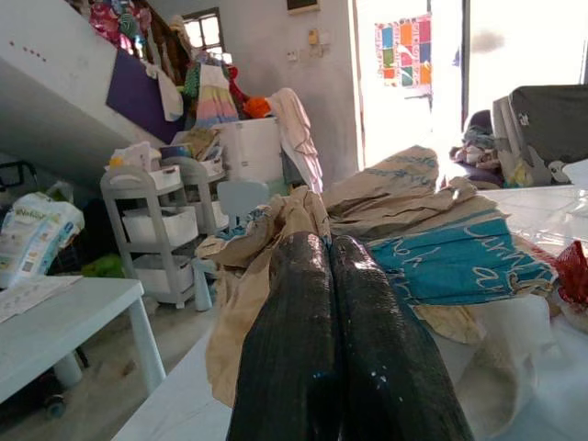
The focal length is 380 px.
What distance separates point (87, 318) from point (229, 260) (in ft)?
3.216

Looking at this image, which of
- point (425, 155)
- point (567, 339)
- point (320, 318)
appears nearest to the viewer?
point (320, 318)

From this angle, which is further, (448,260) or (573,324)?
(573,324)

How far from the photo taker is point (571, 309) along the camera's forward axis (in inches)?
12.38

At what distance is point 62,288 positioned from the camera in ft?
3.718

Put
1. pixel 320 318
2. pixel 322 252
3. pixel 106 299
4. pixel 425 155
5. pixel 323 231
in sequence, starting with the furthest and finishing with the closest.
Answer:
pixel 106 299 → pixel 425 155 → pixel 323 231 → pixel 322 252 → pixel 320 318

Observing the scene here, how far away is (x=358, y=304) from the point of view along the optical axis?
0.217ft

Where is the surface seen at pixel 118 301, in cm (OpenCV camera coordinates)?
(-49.8, 21.5, 103.2)

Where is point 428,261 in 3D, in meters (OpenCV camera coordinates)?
(0.037, 0.010, 0.104)

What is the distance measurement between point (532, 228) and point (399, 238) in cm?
55.7

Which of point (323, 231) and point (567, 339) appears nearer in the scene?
point (323, 231)

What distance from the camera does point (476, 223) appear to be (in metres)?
0.110

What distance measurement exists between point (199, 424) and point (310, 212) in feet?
0.725

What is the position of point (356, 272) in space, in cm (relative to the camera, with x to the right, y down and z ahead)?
(1.2, 1.0, 7.5)

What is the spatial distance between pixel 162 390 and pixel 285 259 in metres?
0.287

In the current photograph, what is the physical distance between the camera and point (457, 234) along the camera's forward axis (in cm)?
10.8

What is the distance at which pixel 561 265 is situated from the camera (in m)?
0.325

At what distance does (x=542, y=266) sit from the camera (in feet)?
0.334

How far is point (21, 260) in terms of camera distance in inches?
49.19

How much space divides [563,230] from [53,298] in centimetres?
123.9

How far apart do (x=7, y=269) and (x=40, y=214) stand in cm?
21.1

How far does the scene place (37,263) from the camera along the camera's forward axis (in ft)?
4.141

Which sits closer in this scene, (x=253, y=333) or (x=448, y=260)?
(x=253, y=333)
